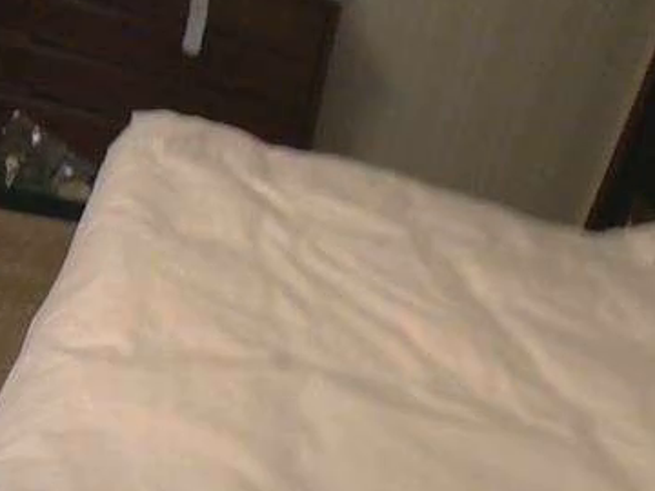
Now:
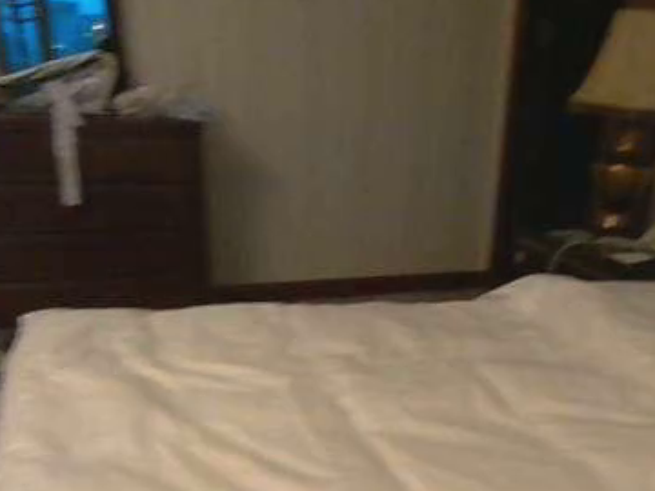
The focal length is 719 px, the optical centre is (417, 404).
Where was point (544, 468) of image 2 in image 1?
out of view
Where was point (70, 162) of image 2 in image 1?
[201, 8]
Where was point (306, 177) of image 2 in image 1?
[425, 97]
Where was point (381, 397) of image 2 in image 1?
[501, 275]
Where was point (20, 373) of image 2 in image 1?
[126, 151]
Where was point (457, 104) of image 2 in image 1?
[596, 64]
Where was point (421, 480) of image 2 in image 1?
[545, 351]
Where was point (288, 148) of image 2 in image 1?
[415, 62]
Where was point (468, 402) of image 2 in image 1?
[591, 307]
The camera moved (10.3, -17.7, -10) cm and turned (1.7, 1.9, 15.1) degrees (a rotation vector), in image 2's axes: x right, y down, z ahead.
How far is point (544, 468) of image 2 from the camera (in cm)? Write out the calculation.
In image 1: out of view, so can't triangulate
Estimated depth ≈ 103.8 cm
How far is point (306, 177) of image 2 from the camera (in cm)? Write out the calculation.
In image 1: (425, 97)
Lens distortion: small
Corrected for the turn = (425, 97) rotated by (-1.7, -1.9, -15.1) degrees = (325, 133)
Shift in y = 133 - 177 = -44 px
Pixels from centre = 133 - 404 = -271 px
Depth = (focal length × move down - pixels from centre × move ahead) / shift = (719 × (-17.7) - (-271) × (-10)) / (-44) = (-12726.3 - 2710) / (-44) = -15436.3 / (-44) = 350.8 cm
